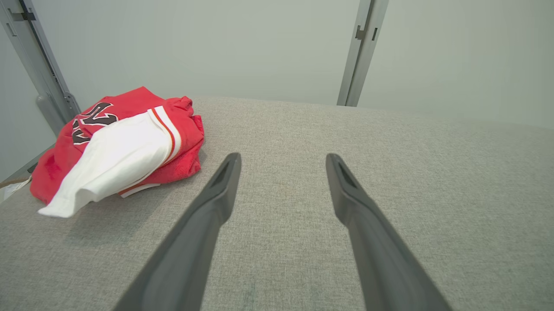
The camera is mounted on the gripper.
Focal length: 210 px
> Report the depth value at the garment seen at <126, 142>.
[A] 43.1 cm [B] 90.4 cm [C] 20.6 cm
C
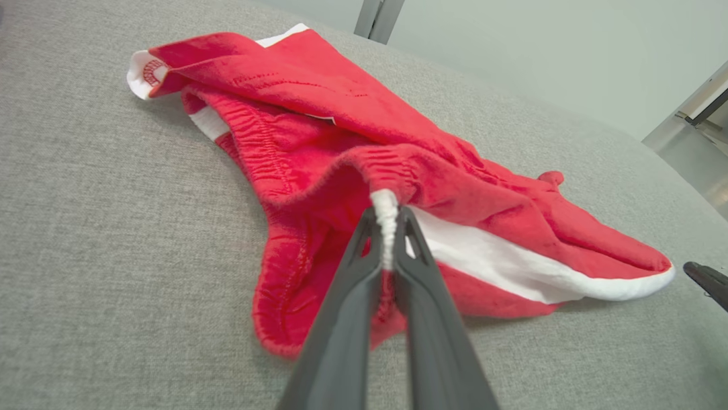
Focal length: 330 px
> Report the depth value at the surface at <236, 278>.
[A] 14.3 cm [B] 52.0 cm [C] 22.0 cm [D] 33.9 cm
A
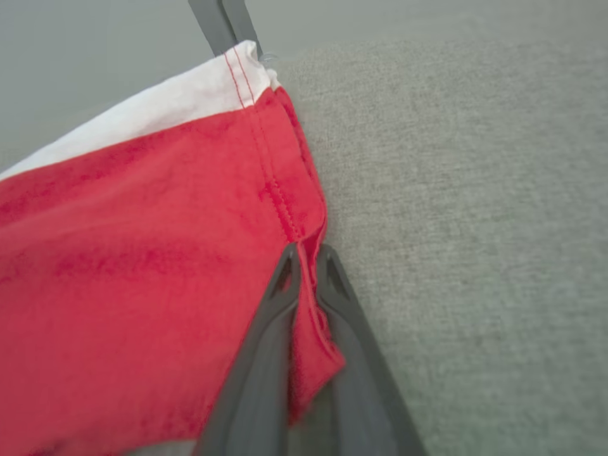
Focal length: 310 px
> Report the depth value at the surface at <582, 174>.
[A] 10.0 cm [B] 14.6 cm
A
